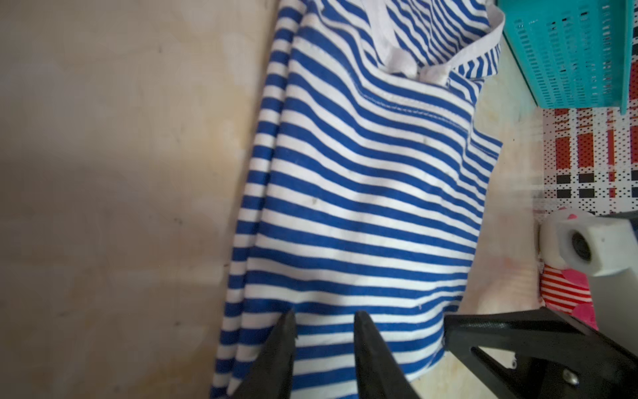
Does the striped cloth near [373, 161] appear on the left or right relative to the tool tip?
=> Right.
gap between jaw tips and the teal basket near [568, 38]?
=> 44.8 cm.
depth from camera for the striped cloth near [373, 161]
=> 11.7 cm.
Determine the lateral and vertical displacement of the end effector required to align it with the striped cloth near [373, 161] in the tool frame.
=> Right by 2.8 cm and up by 5.1 cm.
